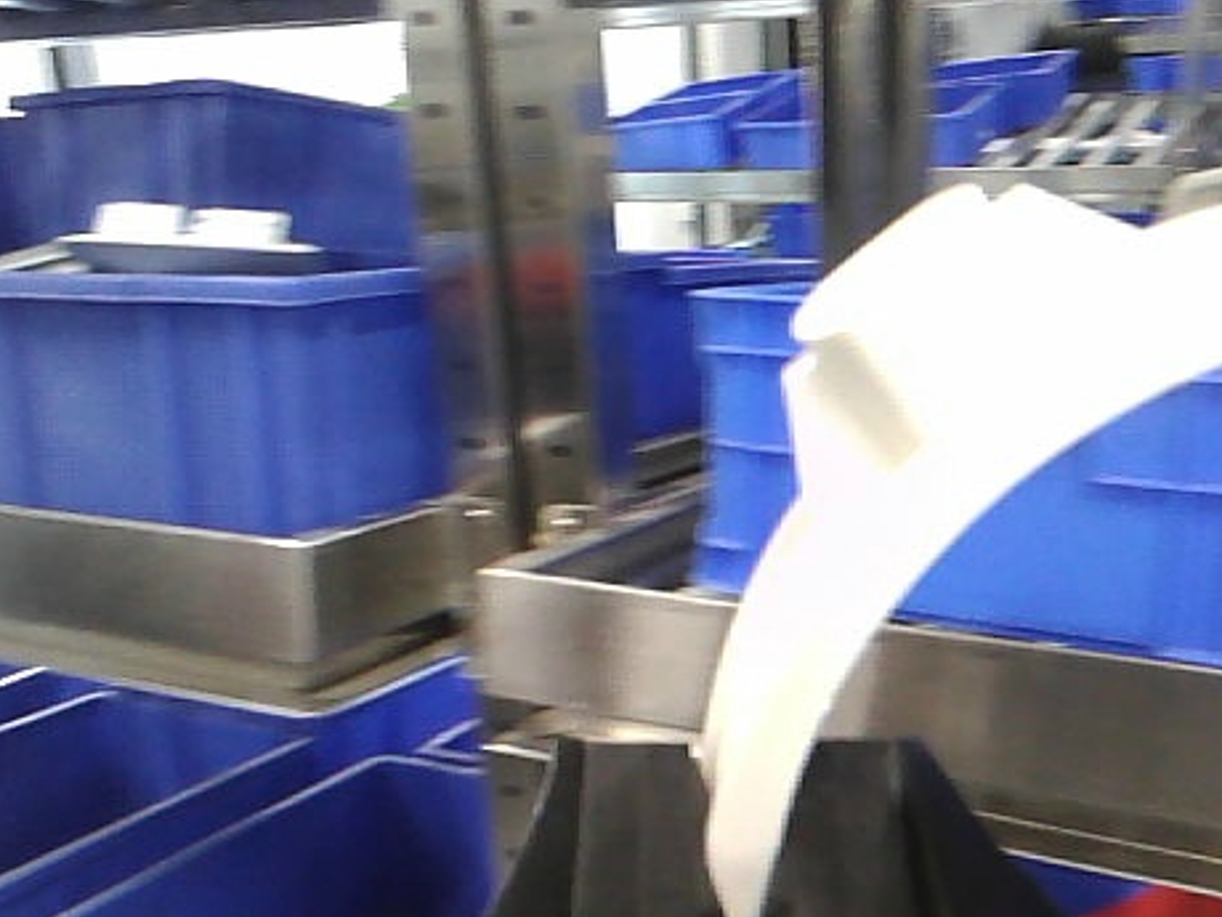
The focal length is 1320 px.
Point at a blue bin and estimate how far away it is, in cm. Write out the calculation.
Pixel: (203, 402)
Edge pixels: (170, 277), (170, 522)
Size in pixels = 522 - 277 = 245 px
True size: about 15.3 cm
Depth = focal length * true size / size in pixels = 1320 * 15.3 / 245 = 82.4 cm
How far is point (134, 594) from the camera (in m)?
0.846
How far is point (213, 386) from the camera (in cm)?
79.3
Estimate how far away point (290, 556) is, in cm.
77.8
